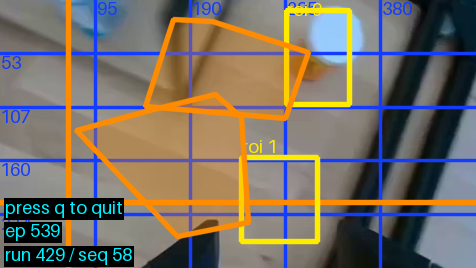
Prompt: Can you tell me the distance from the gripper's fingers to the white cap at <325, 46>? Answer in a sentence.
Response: It's 7.4 in.

